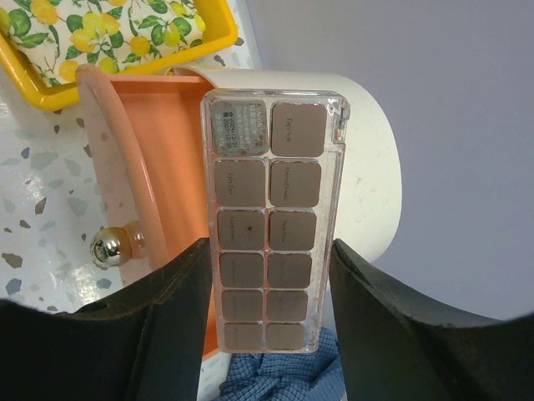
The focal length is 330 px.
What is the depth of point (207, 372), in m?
0.458
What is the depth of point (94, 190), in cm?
36.2
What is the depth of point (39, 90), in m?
0.290
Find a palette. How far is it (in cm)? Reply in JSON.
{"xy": [275, 142], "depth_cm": 11.7}
